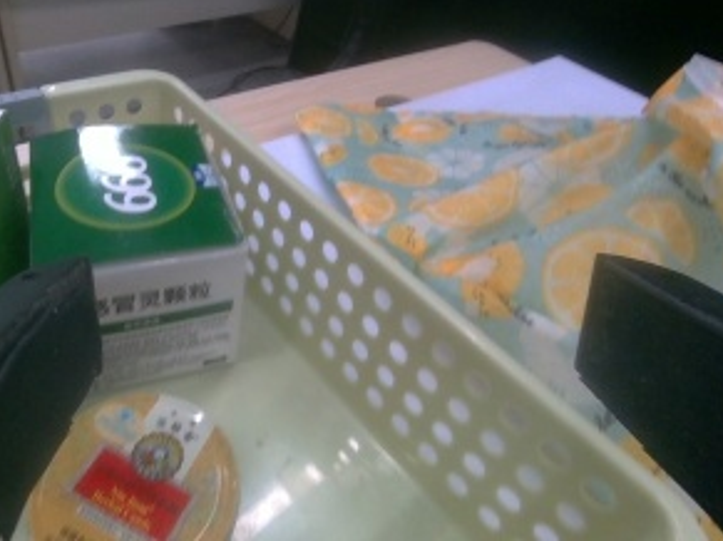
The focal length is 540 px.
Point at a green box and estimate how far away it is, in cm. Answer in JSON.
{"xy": [130, 209], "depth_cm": 20.7}
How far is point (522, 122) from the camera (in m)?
0.461
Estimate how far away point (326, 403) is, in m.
0.245
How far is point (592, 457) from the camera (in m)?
0.158
